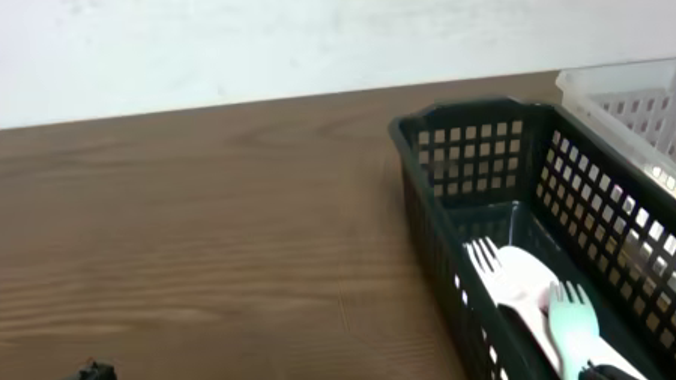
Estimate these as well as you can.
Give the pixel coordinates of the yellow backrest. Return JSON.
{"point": null}

How far off is the spot at pixel x=528, y=183 from the spot at pixel x=570, y=248 (millimeters)? Return JSON.
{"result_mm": 67}

Estimate how far from the lens the black basket at pixel x=460, y=158 is. Answer in millimeters. Return JSON.
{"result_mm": 374}

